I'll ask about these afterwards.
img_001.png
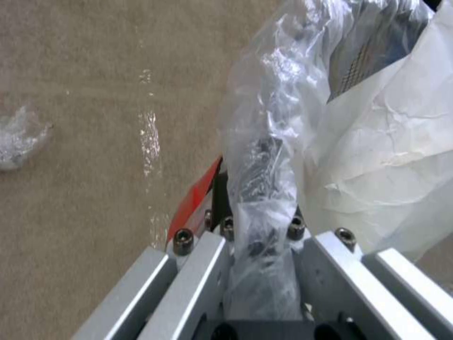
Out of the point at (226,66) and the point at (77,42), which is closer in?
the point at (77,42)
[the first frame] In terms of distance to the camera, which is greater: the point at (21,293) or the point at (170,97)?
the point at (170,97)
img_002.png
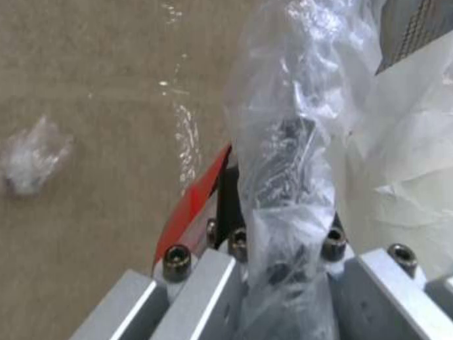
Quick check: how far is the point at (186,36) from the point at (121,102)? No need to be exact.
181 mm
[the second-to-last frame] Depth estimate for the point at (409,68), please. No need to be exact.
167 mm
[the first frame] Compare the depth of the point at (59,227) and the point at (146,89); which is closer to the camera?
the point at (59,227)
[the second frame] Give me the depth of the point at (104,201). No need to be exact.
479 mm
